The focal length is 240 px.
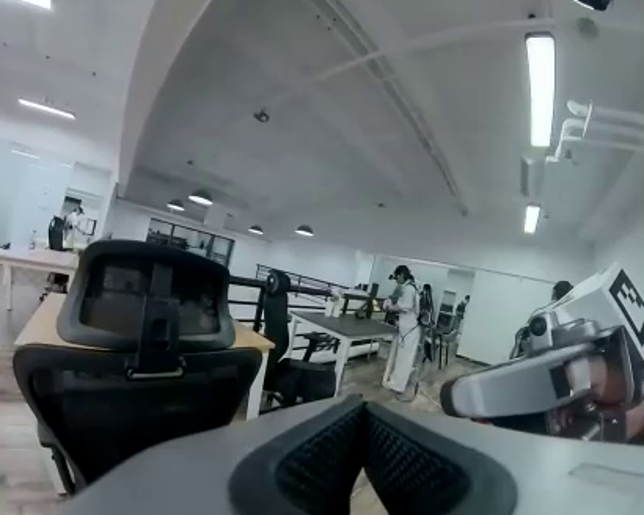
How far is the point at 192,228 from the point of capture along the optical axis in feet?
22.396

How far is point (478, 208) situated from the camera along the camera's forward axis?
4555 millimetres

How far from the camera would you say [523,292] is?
3909 mm

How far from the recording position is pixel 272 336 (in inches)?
65.92

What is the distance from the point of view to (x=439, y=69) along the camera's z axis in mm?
1935

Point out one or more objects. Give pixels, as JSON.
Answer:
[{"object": "wooden-topped desk", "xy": [43, 317]}, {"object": "black mesh office chair", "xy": [137, 365]}]

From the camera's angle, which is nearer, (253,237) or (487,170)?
(487,170)

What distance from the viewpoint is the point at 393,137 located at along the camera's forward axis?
336.9 cm

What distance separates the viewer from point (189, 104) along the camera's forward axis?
3.486 metres

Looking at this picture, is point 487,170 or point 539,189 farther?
point 487,170

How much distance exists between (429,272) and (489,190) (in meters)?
2.521

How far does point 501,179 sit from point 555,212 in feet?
4.535

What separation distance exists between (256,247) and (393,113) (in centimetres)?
511.5

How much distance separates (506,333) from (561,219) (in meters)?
2.666

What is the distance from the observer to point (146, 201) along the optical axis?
646.8 cm

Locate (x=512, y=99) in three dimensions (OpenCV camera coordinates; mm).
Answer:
(1962, -1805, 1853)

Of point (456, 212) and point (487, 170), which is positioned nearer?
point (487, 170)

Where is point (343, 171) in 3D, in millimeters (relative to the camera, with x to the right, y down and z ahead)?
(411, -1800, 4882)
